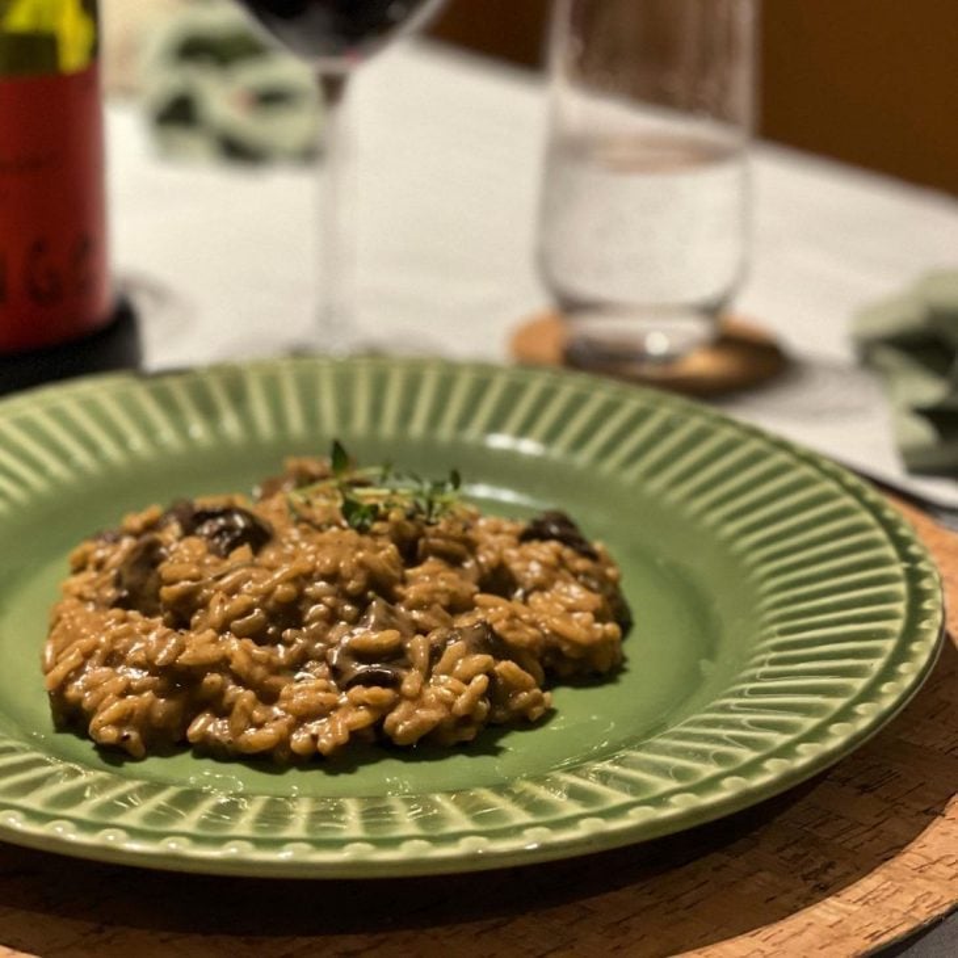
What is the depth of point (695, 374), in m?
0.91
